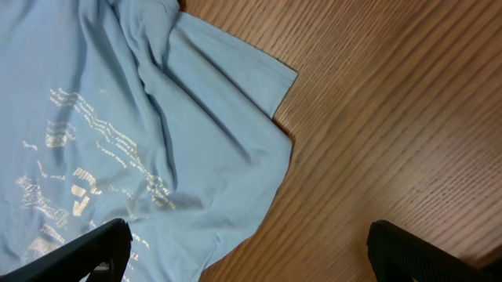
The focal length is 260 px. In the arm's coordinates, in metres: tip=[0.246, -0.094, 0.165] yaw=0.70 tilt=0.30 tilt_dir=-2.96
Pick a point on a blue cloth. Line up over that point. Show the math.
Blue cloth: at (143, 142)
Where the gripper would land: (295, 128)
Gap right in the image ≈ -0.184 m
Gap up in the image ≈ -0.029 m
Image right, in the arm's axes = (cos(yaw), sin(yaw)) = (cos(0.70), sin(0.70)) = (0.765, 0.644)
Image up, in the arm's axes = (-sin(yaw), cos(yaw)) = (-0.644, 0.765)
Move = gap right × image right + gap up × image up = -0.184 × (0.765, 0.644) + (-0.029) × (-0.644, 0.765) = (-0.122, -0.141) m
Target = tip + move = (0.246, -0.094) + (-0.122, -0.141) = (0.124, -0.235) m
Distance to move = √((-0.122)² + (-0.141)²) = 0.186 m
Lined up already (within 0.02 m)? 0.186 ≥ 0.02, so no
